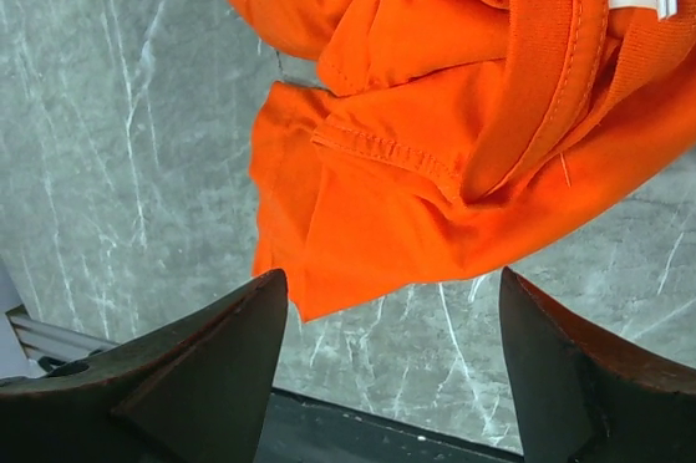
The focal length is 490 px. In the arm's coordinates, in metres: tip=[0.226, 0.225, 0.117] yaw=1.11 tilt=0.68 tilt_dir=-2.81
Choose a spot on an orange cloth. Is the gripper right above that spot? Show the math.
Orange cloth: at (496, 106)
Spot straight below the gripper: (467, 218)
Gap right in the image: about 0.012 m
Gap up in the image: about 0.046 m
Image right, in the arm's axes = (cos(yaw), sin(yaw)) = (cos(1.11), sin(1.11)) = (0.445, 0.896)
Image up, in the arm's axes = (-sin(yaw), cos(yaw)) = (-0.896, 0.445)
Move = gap right * image right + gap up * image up = 0.012 * (0.445, 0.896) + 0.046 * (-0.896, 0.445) = (-0.036, 0.031) m
Target = tip + move = (0.226, 0.225) + (-0.036, 0.031) = (0.190, 0.256) m
Distance to move = sqrt((-0.036)^2 + 0.031^2) = 0.048 m
Lined up (within 0.02 m)? 0.048 >= 0.02, so no
